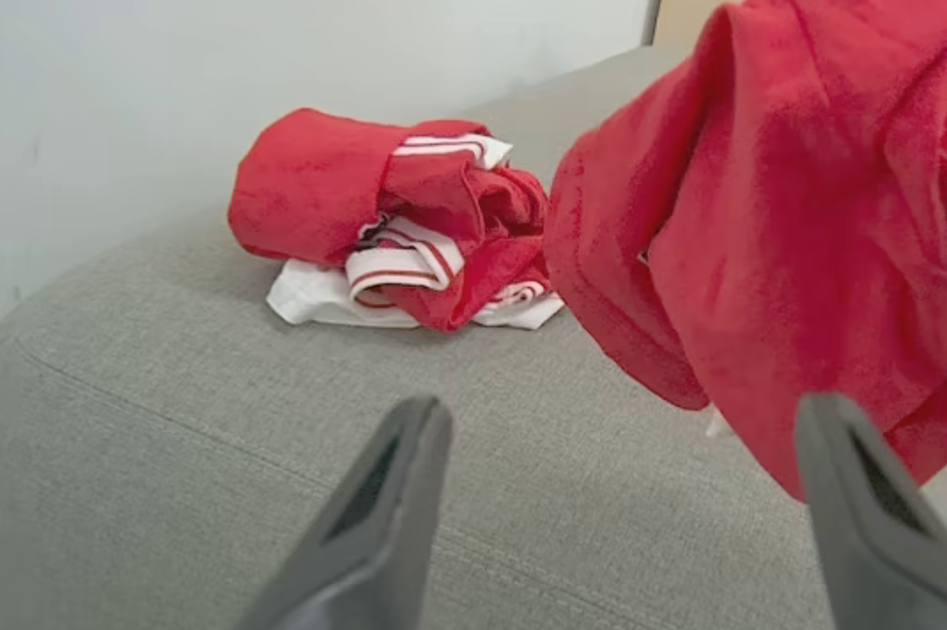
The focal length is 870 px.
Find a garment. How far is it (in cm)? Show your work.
Pixel: (399, 206)
Opposite edges: (385, 308), (398, 126)
Apparent span = sqrt((398 - 385)**2 + (308 - 126)**2) = 182 px
Real span ~ 9.4 cm
Depth = focal length * real span / apparent span = 870 * 9.4 / 182 = 44.9 cm
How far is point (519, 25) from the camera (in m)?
1.154
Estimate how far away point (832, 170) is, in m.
0.191
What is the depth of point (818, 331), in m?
0.206
